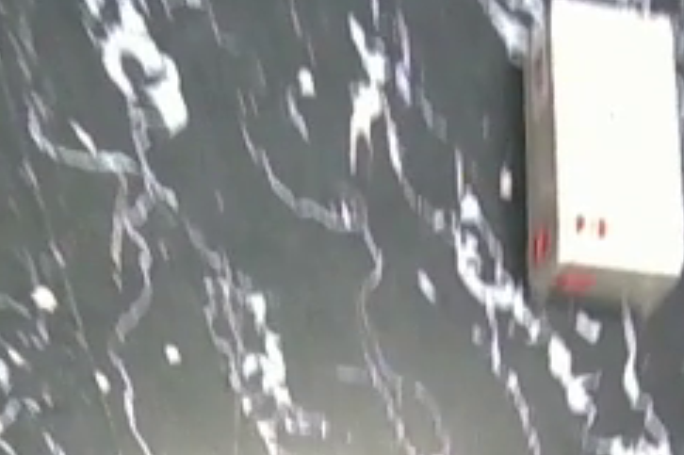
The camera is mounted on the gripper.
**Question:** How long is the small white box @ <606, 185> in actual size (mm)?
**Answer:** I'd put the small white box @ <606, 185> at 120 mm.

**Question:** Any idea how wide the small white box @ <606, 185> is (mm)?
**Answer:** roughly 60 mm

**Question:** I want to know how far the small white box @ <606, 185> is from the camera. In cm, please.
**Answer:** The small white box @ <606, 185> sits about 42.9 cm away.

